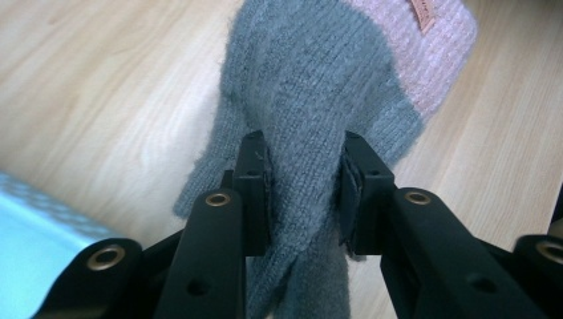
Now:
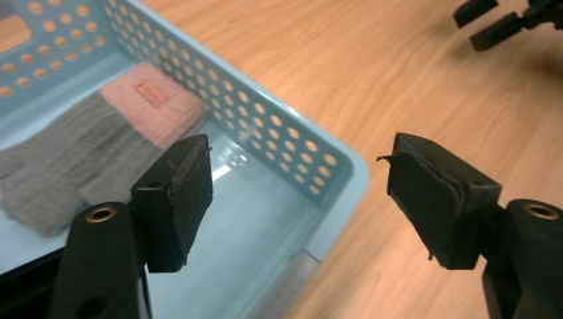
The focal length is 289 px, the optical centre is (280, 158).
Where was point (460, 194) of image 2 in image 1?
on the gripper
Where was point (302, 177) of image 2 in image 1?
hidden
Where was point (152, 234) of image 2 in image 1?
on the gripper
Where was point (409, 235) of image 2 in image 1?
hidden
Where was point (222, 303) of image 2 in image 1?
out of view
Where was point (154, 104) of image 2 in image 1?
moved
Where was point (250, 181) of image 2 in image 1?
hidden
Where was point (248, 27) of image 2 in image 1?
[81, 23]
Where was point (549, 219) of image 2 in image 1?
on the gripper
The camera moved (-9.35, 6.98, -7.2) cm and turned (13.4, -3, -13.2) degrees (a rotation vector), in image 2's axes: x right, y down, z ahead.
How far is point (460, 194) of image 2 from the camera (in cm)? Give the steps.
In image 1: it moves with the camera, so can't triangulate
Depth ≈ 6.9 cm
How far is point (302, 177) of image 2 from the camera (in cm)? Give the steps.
In image 1: hidden, so can't triangulate
Depth ≈ 22.3 cm
